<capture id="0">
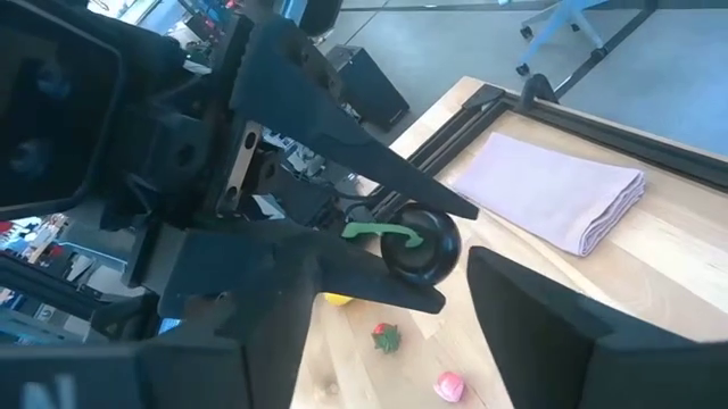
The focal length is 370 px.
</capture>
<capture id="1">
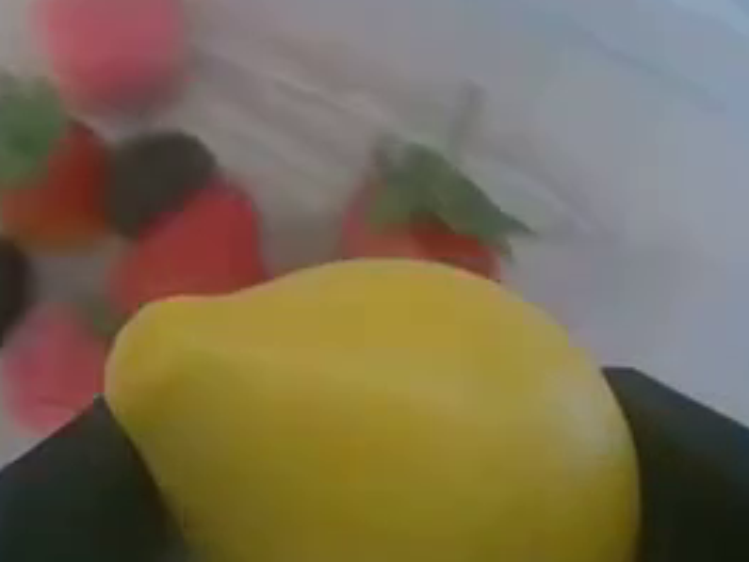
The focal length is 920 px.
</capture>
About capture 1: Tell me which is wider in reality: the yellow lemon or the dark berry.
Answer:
the yellow lemon
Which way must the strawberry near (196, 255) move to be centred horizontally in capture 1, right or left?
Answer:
right
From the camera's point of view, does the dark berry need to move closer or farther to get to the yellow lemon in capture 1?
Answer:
closer
